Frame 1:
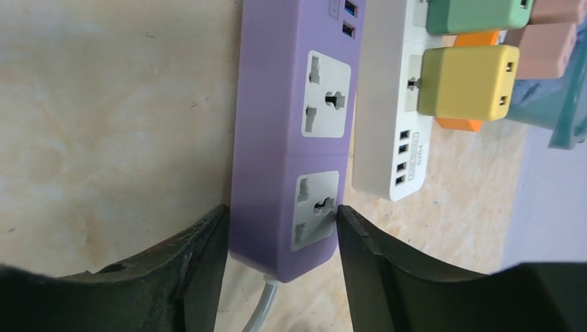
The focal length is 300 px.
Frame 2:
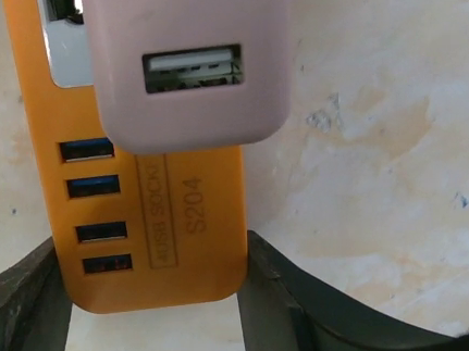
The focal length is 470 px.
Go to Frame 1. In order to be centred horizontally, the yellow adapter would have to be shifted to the left.
